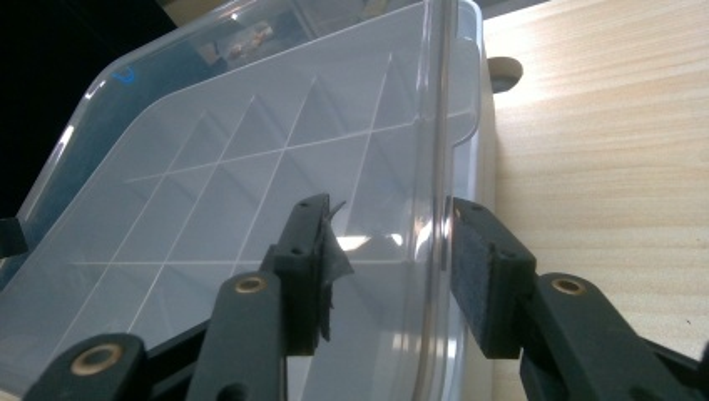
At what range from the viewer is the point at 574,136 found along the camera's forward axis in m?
0.228

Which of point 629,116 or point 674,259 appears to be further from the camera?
point 629,116

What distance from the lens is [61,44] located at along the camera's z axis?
31.38 inches

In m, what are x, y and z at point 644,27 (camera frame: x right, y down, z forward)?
(0.202, -0.120, 0.250)

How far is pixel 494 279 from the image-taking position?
77 mm

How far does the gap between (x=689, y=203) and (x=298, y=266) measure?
20.3 centimetres

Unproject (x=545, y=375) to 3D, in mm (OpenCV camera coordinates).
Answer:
(35, 32, 66)

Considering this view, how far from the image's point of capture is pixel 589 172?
0.684 ft

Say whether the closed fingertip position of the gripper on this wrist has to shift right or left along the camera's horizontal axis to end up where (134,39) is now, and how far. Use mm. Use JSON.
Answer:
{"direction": "left", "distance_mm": 555}

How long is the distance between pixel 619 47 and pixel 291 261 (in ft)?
0.953

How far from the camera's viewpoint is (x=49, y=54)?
784mm

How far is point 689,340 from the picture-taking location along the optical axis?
0.490 ft

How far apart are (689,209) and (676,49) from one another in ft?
0.400

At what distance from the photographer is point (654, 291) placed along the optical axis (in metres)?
0.163

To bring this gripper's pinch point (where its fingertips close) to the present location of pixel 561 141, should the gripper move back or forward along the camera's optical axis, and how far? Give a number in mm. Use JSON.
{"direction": "forward", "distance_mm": 118}

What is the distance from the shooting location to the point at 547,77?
266 millimetres

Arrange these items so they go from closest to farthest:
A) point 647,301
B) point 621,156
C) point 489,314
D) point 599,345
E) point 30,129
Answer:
point 599,345 < point 489,314 < point 647,301 < point 621,156 < point 30,129

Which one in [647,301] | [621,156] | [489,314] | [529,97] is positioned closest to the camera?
[489,314]

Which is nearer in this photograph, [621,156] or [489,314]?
[489,314]

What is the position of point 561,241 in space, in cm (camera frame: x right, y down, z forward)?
(11.1, 2.2, 19.4)

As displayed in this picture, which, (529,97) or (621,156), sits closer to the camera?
(621,156)

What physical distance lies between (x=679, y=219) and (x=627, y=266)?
3.4 centimetres

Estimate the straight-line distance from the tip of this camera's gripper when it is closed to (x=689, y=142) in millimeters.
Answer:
193

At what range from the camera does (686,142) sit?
0.194m

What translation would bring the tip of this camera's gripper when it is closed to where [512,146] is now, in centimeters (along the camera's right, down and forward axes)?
(9.9, -4.3, 13.4)

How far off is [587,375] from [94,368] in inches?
2.84

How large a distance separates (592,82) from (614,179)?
0.084m
